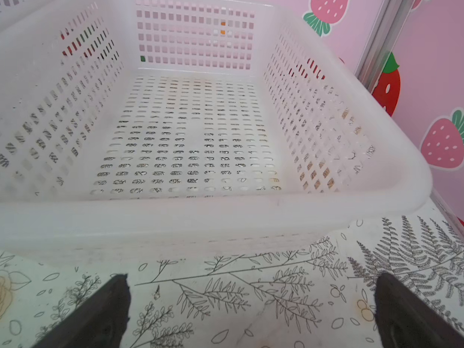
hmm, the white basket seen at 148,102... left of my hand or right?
left
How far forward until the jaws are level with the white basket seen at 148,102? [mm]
245 mm
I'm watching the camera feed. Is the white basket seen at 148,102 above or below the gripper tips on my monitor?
above
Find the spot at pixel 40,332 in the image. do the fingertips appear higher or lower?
higher
